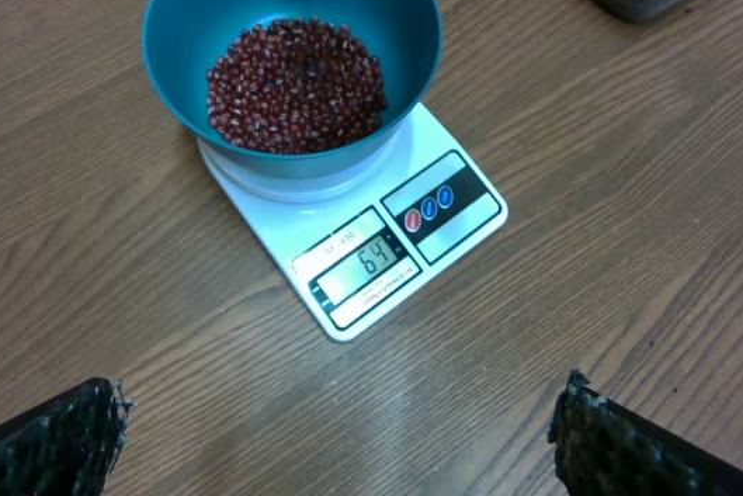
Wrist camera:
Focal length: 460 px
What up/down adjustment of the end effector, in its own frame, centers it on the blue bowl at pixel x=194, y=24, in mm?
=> up by 71 mm
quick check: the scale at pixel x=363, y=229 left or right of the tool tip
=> right
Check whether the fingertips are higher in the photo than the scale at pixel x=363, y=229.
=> no
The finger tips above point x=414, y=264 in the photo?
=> no
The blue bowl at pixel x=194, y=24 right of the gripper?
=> no
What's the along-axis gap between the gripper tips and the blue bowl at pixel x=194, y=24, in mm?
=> 249 mm
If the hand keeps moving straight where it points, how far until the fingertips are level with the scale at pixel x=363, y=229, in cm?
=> 20.6 cm
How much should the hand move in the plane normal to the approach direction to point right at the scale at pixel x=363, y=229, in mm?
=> right by 14 mm, then down by 52 mm
